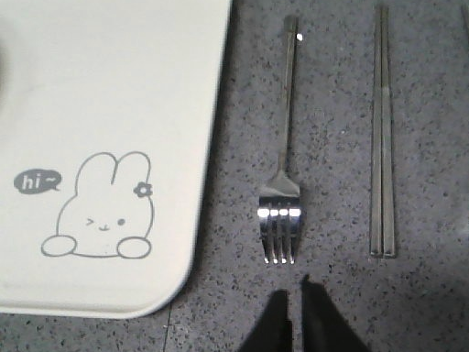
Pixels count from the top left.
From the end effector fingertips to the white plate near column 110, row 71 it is 272 mm.
